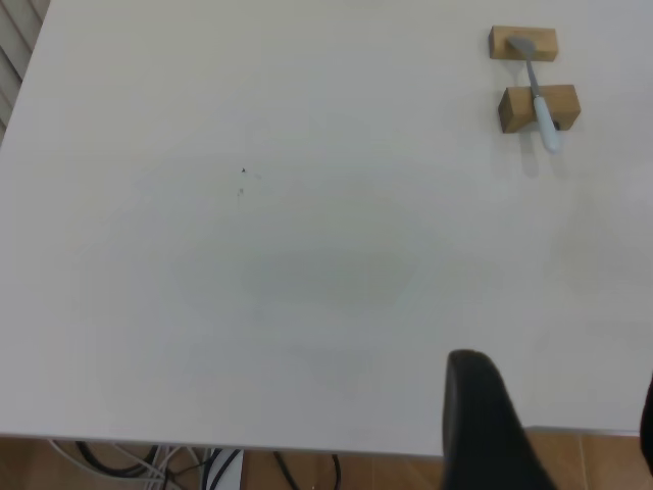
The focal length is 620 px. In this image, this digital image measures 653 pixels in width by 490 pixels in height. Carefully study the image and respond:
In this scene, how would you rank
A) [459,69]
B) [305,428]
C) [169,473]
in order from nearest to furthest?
[305,428]
[459,69]
[169,473]

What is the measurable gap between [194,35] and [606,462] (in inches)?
45.99

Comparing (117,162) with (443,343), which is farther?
(117,162)

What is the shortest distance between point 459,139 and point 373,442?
284 millimetres

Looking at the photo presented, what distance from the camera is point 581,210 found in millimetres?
544

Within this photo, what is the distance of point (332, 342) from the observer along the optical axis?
0.490m

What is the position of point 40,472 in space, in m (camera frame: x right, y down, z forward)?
(-0.625, 0.470, 1.347)

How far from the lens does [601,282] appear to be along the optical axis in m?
0.514

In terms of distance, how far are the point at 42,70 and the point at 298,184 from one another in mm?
278

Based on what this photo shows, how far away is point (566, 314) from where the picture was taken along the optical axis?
0.502 m

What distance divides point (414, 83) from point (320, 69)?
0.092m

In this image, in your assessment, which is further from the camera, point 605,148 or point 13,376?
point 605,148

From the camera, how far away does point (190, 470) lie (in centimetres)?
129.7

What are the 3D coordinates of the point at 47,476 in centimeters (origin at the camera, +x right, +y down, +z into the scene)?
(-60.8, 47.7, 134.3)

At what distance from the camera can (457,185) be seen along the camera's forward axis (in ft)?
1.819

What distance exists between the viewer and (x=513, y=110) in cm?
55.0

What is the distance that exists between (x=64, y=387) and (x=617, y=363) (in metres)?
0.420

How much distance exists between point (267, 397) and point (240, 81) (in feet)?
1.008

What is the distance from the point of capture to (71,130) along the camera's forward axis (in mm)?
576

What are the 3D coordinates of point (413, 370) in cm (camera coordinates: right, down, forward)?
(6.2, 9.1, 48.1)

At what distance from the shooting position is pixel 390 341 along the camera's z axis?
491 mm

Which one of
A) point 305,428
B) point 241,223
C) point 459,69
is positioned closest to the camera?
point 305,428

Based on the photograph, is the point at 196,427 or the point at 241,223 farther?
the point at 241,223
